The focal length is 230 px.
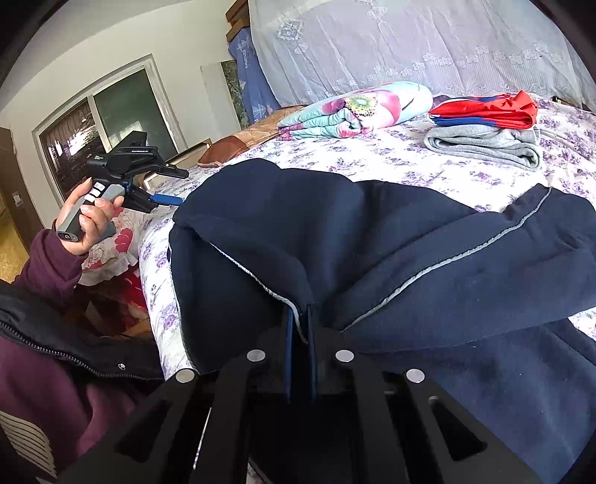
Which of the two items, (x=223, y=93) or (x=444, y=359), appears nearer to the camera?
(x=444, y=359)

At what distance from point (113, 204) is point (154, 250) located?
11.1 cm

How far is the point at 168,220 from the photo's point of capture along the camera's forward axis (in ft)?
1.398

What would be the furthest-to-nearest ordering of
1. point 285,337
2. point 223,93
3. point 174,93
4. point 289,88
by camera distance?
point 223,93
point 174,93
point 289,88
point 285,337

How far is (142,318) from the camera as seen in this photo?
0.610 meters

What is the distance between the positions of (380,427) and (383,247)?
117 mm

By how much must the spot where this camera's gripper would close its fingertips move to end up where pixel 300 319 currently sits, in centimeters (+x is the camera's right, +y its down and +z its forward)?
(-0.1, -0.3, -1.8)

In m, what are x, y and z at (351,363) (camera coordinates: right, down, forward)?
(0.017, 0.037, 0.069)

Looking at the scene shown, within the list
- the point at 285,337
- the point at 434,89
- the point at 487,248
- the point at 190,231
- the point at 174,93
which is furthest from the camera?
the point at 174,93

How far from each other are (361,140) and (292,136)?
357 mm

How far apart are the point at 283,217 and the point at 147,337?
13.18 inches

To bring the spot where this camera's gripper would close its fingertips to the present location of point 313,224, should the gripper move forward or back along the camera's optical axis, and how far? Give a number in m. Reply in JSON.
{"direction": "forward", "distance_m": 0.044}

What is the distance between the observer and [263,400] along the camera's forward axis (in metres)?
0.061

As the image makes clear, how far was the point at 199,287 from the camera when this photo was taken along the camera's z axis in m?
0.162

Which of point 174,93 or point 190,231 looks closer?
point 190,231

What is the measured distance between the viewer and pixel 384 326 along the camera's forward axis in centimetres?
10.9

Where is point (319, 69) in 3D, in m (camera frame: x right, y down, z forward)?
(0.091, -0.878, 0.832)

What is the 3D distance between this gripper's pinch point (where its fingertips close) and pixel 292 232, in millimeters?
71

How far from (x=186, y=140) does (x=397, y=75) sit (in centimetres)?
158.1

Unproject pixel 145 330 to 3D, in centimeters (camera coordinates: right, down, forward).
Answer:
(-28.7, 14.3, 33.9)

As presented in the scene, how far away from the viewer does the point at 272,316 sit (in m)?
0.130

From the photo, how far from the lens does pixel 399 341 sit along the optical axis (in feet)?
0.339

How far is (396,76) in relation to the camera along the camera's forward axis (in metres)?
0.629

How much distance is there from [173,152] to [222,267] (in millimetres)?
1896

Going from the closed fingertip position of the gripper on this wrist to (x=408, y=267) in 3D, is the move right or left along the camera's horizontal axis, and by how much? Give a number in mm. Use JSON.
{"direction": "right", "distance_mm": 61}

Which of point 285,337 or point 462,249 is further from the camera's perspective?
point 462,249

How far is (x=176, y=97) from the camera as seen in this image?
51.56 inches
